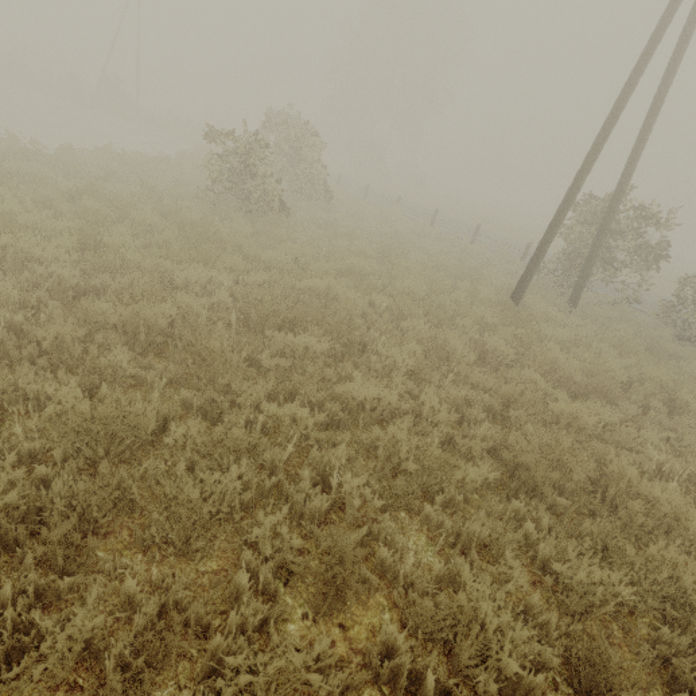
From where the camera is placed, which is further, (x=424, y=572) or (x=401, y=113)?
(x=401, y=113)

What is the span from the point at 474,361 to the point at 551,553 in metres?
4.33

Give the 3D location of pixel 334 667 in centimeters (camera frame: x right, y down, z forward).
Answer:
(-10, 210, 294)

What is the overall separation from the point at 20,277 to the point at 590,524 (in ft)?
23.9

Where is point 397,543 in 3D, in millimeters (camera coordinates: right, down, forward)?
(425, 1704, 3901)

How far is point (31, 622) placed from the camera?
2.44 m

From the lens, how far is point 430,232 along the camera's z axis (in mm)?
18336

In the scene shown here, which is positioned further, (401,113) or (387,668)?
(401,113)

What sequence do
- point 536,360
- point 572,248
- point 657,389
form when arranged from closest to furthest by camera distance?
point 536,360, point 657,389, point 572,248

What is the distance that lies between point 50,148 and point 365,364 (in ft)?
56.7

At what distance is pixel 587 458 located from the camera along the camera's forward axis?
17.0 ft

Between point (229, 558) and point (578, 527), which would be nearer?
point (229, 558)

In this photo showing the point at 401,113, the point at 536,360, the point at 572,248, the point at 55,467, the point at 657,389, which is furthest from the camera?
the point at 401,113

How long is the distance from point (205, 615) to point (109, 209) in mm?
8833

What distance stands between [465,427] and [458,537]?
1724 millimetres

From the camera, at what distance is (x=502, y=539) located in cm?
403

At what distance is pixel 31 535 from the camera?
306 cm

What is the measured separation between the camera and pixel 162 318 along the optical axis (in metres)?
5.46

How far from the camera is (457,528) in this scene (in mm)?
4048

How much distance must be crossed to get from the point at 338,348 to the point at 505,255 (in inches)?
531

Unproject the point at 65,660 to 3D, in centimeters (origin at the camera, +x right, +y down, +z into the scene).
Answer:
(-155, 170, 235)

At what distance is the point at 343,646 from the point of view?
307 centimetres

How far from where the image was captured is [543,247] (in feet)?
35.3
